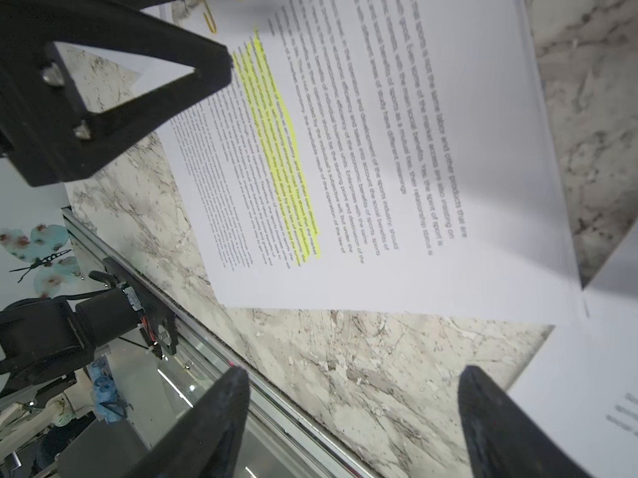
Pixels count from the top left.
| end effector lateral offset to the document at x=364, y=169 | right 9 mm |
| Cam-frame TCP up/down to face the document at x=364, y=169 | up |
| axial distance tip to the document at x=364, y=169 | 94 mm |
